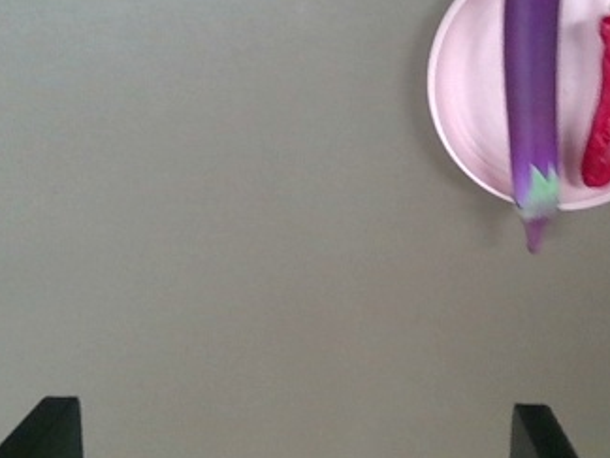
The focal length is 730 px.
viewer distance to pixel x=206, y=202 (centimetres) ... 62.0
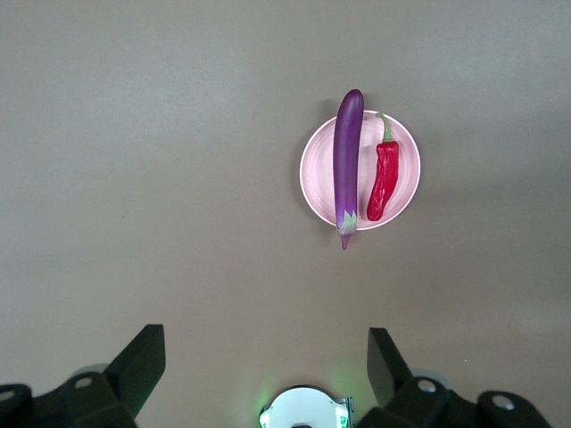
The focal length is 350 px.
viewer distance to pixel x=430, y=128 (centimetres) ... 57.4
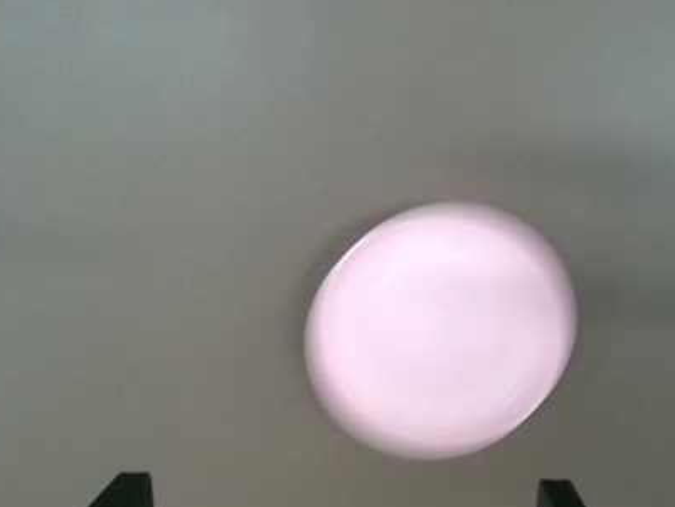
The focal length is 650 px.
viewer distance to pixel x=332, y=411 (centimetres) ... 51.8
